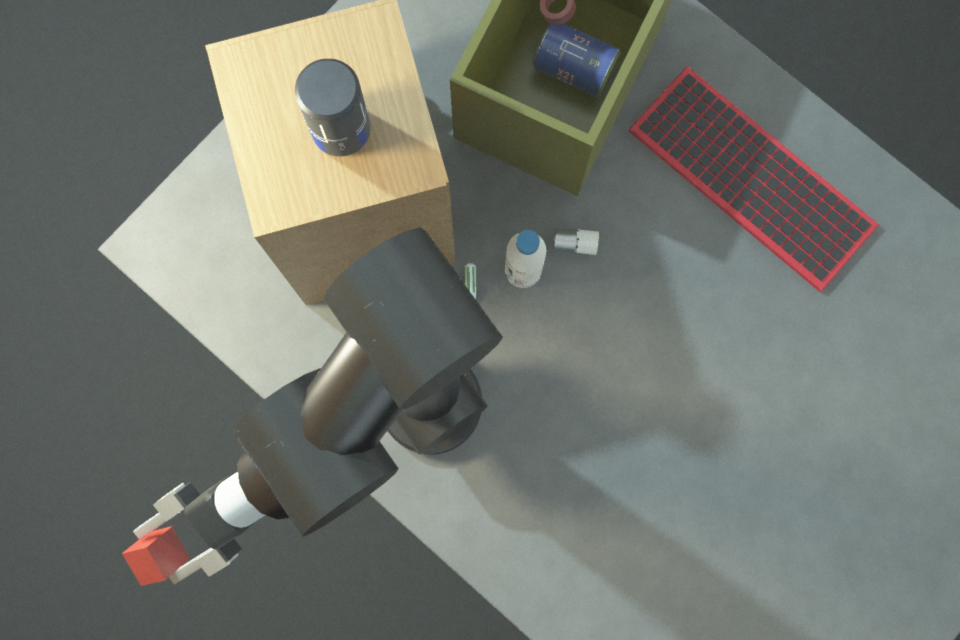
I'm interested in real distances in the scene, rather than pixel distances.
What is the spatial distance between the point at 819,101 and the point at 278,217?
861 mm

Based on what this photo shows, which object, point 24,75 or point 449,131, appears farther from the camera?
point 24,75

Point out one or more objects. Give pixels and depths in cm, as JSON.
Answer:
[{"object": "keyboard", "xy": [753, 178], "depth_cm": 165.5}, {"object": "can", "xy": [333, 106], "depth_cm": 115.9}]

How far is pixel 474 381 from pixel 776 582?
19.36 inches

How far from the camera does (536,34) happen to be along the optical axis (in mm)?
1709

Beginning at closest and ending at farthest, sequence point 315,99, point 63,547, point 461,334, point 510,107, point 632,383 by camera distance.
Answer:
point 461,334
point 315,99
point 510,107
point 632,383
point 63,547

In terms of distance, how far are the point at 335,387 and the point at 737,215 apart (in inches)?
32.74

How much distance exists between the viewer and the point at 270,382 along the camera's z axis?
1.618 m

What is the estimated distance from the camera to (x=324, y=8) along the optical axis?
104.67 inches

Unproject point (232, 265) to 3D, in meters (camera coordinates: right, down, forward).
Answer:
(-0.352, -0.078, 1.649)

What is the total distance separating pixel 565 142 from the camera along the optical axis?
58.41 inches

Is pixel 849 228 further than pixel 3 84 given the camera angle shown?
No

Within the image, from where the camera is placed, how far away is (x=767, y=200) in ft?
5.422

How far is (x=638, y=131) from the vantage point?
1.671m

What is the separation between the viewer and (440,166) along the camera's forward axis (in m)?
1.275

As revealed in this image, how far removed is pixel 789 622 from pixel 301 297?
0.794m

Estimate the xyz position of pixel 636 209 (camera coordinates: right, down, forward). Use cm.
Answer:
(22.5, -15.9, 166.4)

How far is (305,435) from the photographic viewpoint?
3.399ft
